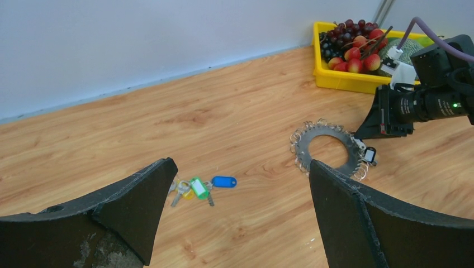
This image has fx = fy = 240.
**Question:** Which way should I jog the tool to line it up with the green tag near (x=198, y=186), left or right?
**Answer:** Left.

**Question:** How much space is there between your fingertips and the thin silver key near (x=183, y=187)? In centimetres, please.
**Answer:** approx 33.5 centimetres

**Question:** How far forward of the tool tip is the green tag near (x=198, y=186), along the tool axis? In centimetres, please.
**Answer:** It's 13.3 centimetres.

